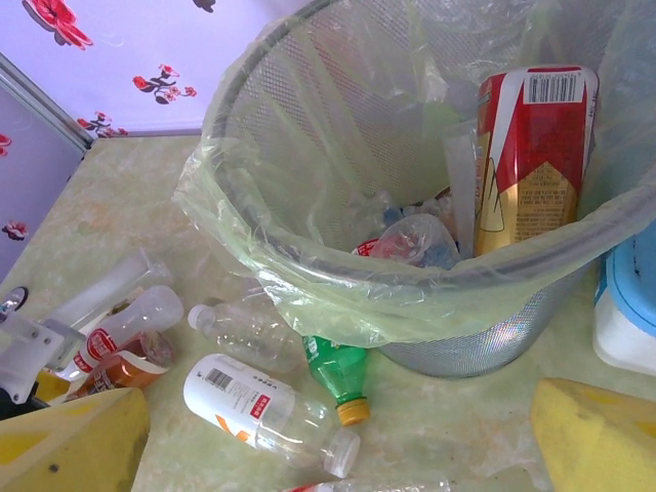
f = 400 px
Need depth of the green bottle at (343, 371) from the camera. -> About 389 mm.
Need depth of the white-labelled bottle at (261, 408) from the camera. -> About 377 mm.
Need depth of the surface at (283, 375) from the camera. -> About 443 mm.
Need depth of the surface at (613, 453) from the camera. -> About 67 mm.
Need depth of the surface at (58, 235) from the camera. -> About 703 mm.
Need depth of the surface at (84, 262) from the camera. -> About 648 mm.
